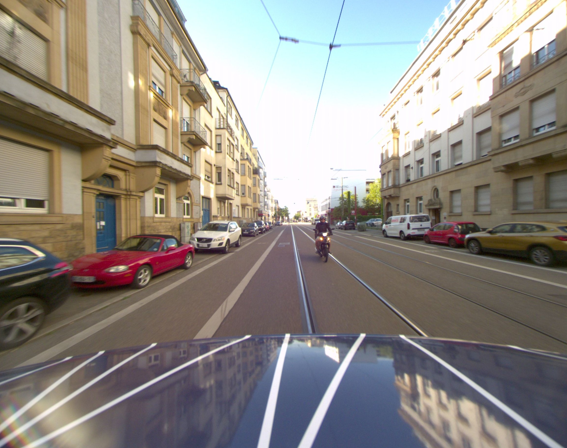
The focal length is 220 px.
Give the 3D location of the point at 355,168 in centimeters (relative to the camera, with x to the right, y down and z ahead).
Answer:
(2227, -1707, 6823)

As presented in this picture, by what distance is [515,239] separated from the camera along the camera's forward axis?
323 inches

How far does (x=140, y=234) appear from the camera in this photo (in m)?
11.1

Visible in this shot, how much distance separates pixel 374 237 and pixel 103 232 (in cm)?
1930

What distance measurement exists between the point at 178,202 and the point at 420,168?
72.5ft

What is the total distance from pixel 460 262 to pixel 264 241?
515 inches

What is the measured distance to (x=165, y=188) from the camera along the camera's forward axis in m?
11.8

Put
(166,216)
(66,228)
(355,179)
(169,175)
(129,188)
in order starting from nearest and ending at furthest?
(66,228) → (129,188) → (169,175) → (166,216) → (355,179)

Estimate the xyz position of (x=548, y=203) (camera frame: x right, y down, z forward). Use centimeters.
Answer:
(1308, -102, 1067)

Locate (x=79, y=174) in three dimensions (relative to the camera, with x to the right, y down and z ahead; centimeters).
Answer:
(-693, -166, 770)

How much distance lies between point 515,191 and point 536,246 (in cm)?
696

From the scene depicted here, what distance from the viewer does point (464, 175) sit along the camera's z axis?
15700mm

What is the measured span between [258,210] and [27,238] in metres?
44.5

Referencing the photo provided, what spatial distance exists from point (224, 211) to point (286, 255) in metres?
16.6

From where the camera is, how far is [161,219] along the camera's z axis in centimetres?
1254

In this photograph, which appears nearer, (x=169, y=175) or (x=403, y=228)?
(x=169, y=175)

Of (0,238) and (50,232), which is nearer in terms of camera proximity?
(0,238)

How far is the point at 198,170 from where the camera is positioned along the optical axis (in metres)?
18.1

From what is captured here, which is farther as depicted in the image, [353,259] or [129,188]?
[129,188]

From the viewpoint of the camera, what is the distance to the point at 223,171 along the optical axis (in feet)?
73.2

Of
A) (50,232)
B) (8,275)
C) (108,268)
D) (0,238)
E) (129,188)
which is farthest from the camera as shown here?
(129,188)

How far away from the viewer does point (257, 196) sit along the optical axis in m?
44.1

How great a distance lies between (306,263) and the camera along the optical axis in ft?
28.0
